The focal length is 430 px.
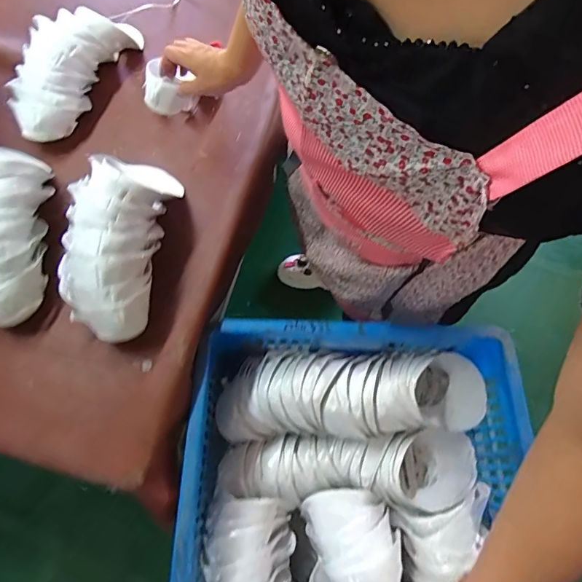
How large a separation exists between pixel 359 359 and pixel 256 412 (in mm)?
193

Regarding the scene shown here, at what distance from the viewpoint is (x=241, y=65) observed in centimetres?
58.2

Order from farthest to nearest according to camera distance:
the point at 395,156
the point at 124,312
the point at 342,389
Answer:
the point at 342,389 > the point at 124,312 > the point at 395,156

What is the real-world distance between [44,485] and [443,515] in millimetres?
1122

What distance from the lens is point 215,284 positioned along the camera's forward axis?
661 mm

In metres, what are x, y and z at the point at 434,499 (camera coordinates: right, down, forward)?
(0.237, 0.346, 0.751)

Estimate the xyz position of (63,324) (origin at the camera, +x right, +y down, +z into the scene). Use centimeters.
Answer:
(-34.1, 4.9, 62.8)

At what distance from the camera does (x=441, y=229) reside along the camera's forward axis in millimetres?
280

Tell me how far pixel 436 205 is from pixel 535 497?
27.4 cm

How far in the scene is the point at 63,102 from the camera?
0.722m

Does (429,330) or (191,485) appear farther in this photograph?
(429,330)

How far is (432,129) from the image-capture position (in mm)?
220

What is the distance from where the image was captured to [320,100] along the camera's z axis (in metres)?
0.257

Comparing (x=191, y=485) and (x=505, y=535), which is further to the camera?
(x=191, y=485)

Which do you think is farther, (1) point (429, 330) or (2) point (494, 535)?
(1) point (429, 330)

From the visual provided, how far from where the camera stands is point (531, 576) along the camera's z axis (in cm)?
37.2

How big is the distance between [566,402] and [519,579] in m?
0.160

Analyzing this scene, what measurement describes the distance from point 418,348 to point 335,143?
52.1 cm

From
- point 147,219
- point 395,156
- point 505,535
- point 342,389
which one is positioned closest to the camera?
point 395,156

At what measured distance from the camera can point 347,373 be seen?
719mm

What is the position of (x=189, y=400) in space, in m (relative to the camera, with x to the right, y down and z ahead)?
(-0.146, 0.155, 0.617)

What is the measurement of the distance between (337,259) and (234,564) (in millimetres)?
482

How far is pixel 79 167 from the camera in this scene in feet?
2.451
